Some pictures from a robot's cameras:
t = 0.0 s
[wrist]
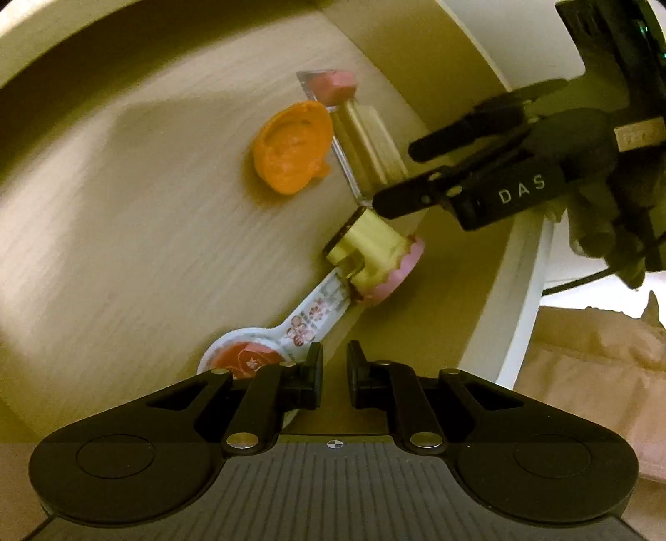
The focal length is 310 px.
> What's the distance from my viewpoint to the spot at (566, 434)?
2.0 inches
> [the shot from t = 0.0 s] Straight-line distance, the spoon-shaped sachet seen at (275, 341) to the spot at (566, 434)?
5.2 inches
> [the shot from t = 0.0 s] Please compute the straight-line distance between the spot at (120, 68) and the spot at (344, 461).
7.9 inches
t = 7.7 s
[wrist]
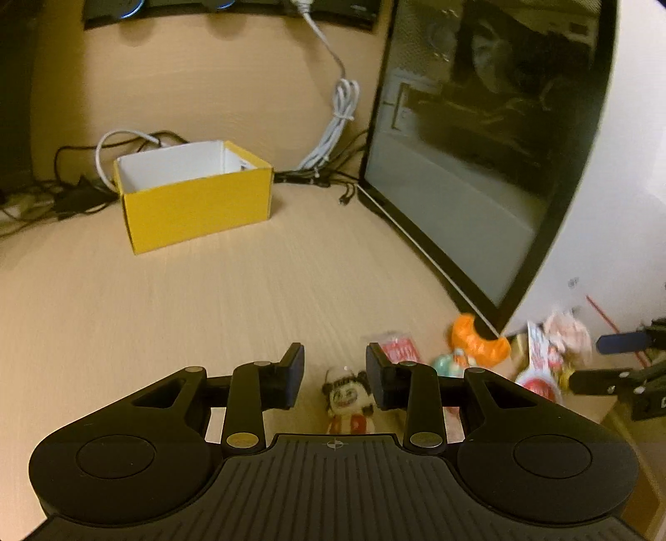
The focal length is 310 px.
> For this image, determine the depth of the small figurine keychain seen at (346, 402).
7.4 inches
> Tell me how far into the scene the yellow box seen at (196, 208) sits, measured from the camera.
11.7 inches
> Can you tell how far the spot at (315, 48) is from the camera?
14.4 inches
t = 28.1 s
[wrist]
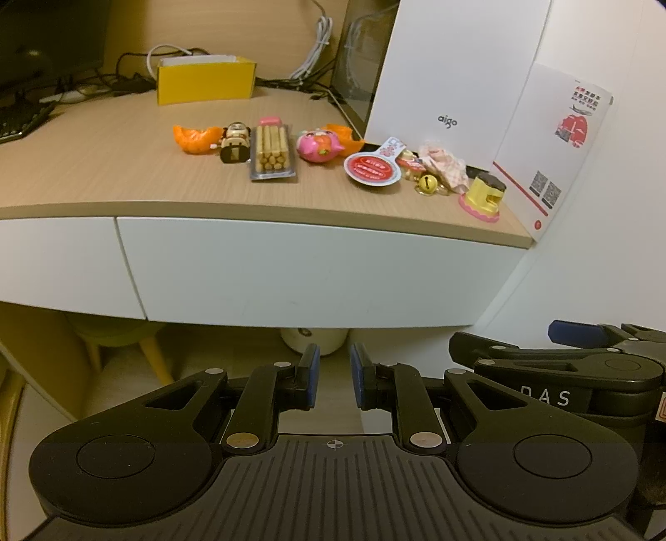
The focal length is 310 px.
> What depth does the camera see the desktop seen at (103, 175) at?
9.5 inches
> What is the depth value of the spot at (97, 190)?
8.7 inches
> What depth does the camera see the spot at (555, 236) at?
10.8 inches
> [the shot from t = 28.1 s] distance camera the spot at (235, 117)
16.0 inches
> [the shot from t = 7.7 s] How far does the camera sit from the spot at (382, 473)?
2.0 inches
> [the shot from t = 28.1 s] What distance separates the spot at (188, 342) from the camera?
36.8 inches
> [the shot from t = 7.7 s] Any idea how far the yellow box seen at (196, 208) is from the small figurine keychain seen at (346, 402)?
9.5 inches
